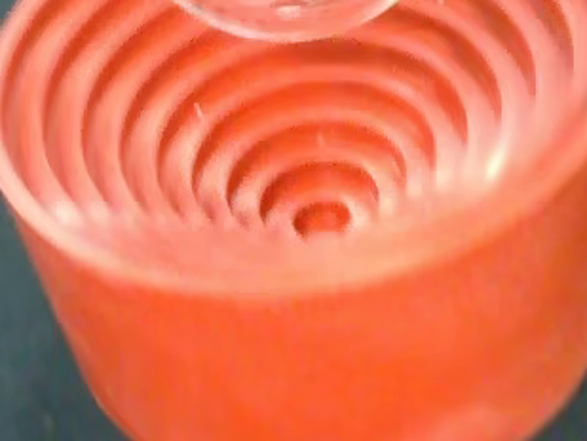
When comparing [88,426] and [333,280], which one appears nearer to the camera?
[333,280]

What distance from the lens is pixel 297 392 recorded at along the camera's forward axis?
155mm

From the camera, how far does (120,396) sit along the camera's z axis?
0.577 feet

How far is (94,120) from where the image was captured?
0.18 m

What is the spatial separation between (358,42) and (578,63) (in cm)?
4.4

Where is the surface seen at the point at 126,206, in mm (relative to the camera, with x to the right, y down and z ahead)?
(-25, -2, 172)

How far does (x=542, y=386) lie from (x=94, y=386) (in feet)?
0.23

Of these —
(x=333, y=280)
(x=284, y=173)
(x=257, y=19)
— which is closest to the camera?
(x=333, y=280)

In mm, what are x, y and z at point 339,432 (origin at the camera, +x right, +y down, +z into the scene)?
(6, 29, 162)

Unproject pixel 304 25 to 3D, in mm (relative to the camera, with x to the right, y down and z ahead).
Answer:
(2, -27, 161)

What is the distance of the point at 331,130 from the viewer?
20.4cm

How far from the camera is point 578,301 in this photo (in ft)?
0.56

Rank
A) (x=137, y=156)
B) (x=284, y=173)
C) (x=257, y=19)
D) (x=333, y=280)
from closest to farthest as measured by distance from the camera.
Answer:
1. (x=333, y=280)
2. (x=257, y=19)
3. (x=137, y=156)
4. (x=284, y=173)

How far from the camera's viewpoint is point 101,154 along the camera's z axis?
0.18 meters

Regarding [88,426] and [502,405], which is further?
[88,426]

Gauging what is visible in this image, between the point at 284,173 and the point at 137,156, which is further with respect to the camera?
the point at 284,173

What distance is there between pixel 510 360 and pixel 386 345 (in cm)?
2.3

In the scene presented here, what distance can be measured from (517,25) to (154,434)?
0.08 m

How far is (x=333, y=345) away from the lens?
0.483ft

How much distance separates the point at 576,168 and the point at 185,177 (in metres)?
0.07

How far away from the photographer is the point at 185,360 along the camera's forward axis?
0.15 metres

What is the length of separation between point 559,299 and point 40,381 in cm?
8.8

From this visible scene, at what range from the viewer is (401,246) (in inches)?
5.65
